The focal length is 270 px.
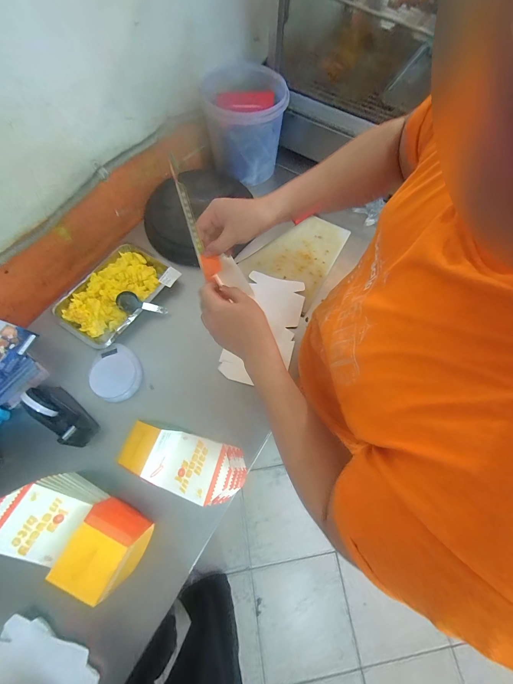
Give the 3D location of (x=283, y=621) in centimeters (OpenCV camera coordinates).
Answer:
(11.8, 120.2, 114.9)

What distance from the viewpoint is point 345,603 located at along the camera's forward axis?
3.898 ft

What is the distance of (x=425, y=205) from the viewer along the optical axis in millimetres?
243

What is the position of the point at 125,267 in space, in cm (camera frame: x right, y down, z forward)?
(-38.3, -21.8, 78.1)

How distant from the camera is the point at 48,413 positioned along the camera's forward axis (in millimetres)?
580

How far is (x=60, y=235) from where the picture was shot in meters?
0.752

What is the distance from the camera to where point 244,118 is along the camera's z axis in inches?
28.94

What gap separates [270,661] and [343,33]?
2287 millimetres

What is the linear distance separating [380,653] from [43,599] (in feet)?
4.498

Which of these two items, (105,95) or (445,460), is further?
(105,95)

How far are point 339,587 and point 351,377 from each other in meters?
1.441

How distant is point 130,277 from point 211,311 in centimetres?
47.6

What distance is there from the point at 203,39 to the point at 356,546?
1169mm

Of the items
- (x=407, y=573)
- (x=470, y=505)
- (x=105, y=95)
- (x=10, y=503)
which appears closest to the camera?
(x=470, y=505)

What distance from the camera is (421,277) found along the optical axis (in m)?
0.211

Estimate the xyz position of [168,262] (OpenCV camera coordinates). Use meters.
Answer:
(-0.261, -0.235, 0.789)

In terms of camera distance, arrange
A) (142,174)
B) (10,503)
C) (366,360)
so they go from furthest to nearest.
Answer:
(142,174), (10,503), (366,360)

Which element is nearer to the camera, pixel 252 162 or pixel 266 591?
pixel 252 162

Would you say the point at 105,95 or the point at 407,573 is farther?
the point at 105,95

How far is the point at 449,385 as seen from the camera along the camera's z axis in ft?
0.552

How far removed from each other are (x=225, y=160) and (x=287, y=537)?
5.253 feet

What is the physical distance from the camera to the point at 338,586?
1204 mm

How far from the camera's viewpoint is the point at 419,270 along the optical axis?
215 mm
